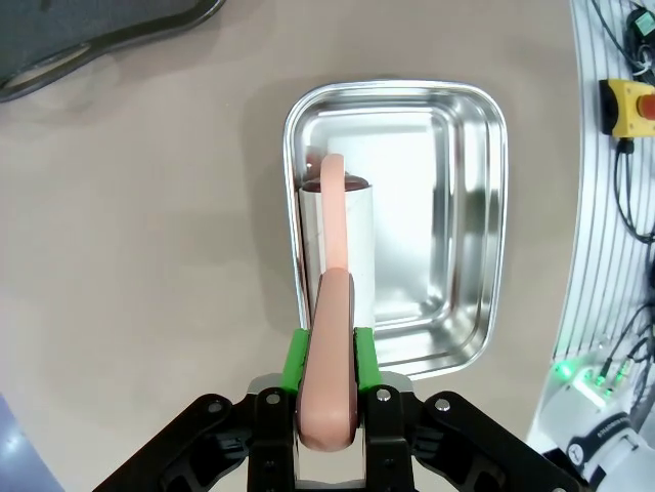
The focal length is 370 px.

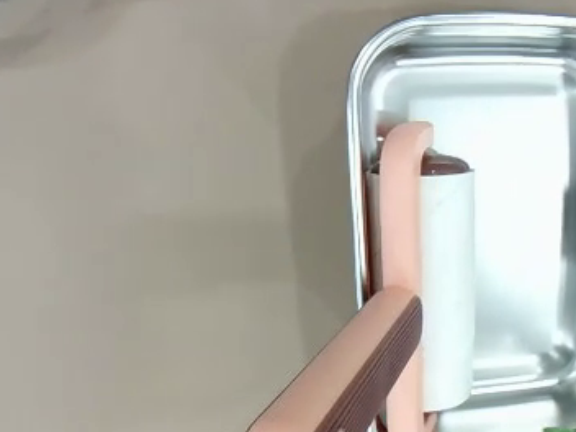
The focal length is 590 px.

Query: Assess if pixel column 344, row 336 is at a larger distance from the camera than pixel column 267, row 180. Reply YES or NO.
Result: NO
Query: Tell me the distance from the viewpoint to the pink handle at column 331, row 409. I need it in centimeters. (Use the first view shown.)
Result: 10.3 cm
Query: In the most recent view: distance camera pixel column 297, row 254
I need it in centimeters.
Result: 27.3 cm
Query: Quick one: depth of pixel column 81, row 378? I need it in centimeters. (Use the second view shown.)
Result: 29.2 cm
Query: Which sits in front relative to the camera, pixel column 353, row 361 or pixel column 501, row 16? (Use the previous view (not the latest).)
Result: pixel column 353, row 361
